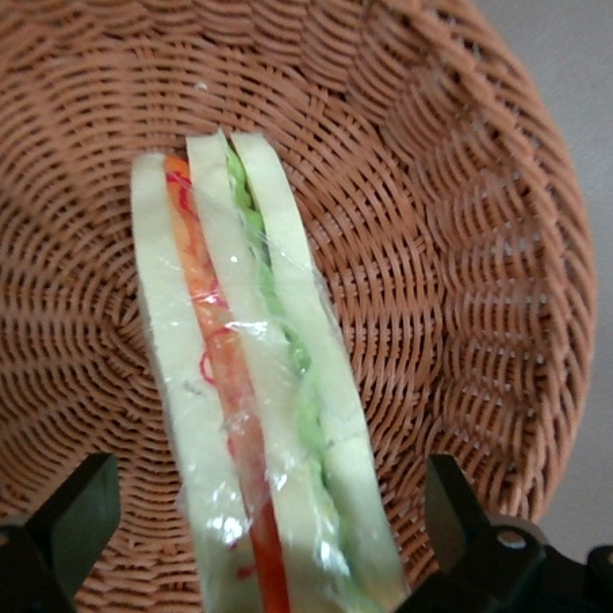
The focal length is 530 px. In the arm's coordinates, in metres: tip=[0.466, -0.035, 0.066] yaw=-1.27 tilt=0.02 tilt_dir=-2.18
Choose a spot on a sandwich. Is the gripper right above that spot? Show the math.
Sandwich: pixel (259, 397)
Going straight down, the gripper lands at: (276, 463)
Error right in the image ≈ -0.001 m
Error up in the image ≈ 0.034 m
Image right, in the arm's axes = (cos(yaw), sin(yaw)) = (cos(-1.27), sin(-1.27)) = (0.296, -0.955)
Image up, in the arm's axes = (-sin(yaw), cos(yaw)) = (0.955, 0.296)
Move = error right · image right + error up · image up = -0.001 · (0.296, -0.955) + 0.034 · (0.955, 0.296) = (0.032, 0.011) m
Target = tip + move = (0.466, -0.035) + (0.032, 0.011) = (0.498, -0.024) m
Length of the move = √(0.032² + 0.011²) = 0.034 m
Lined up (within 0.02 m)? 0.034 ≥ 0.02, so no
